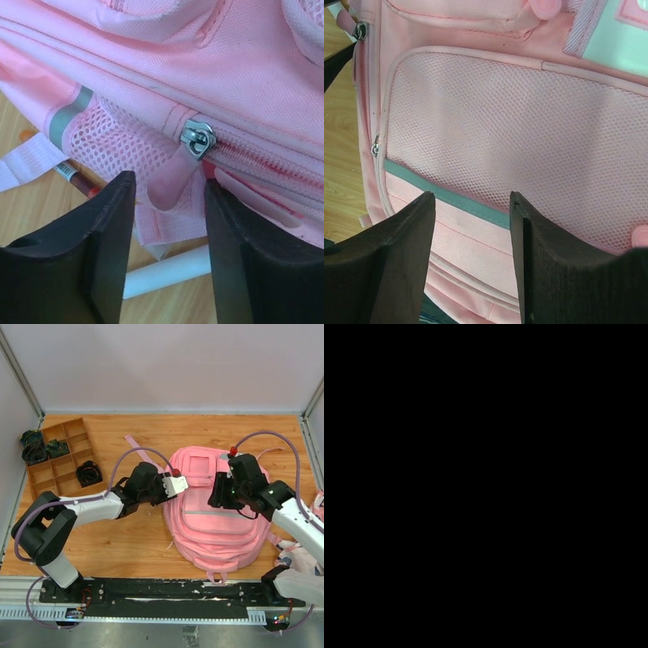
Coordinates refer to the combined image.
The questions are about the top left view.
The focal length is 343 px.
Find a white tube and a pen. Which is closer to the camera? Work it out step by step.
White tube: pixel (170, 277), depth ≈ 20.4 cm
Pen: pixel (74, 181), depth ≈ 23.6 cm
Depths: 20.4 < 23.6
Closer: white tube
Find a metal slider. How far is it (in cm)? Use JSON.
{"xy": [197, 139], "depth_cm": 11.6}
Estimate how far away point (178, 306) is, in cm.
21.2
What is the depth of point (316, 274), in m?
0.044
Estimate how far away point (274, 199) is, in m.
0.114
